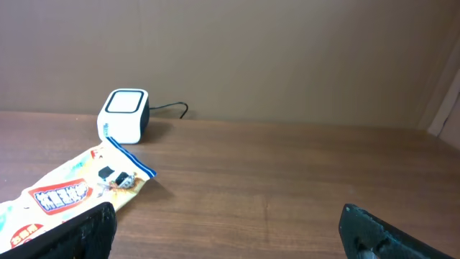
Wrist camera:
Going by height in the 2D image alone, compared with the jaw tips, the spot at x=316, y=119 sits higher.
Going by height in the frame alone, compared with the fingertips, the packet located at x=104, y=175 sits higher.
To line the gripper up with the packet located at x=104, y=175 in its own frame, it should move 18 centimetres to the left and 13 centimetres down.
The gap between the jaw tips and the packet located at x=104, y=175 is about 30 centimetres.
